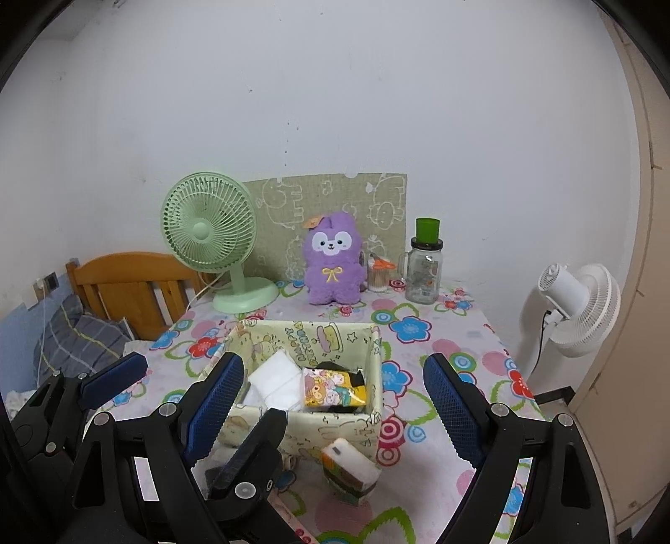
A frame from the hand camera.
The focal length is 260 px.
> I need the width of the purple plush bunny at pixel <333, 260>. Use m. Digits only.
0.125
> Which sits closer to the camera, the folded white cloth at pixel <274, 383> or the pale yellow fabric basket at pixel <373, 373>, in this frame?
pale yellow fabric basket
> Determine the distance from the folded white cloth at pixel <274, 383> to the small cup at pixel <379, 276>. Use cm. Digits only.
38.6
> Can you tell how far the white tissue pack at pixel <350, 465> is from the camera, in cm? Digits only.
18.4
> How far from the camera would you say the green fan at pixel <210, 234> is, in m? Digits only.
0.452
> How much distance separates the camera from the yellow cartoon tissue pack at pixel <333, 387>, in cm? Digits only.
27.7
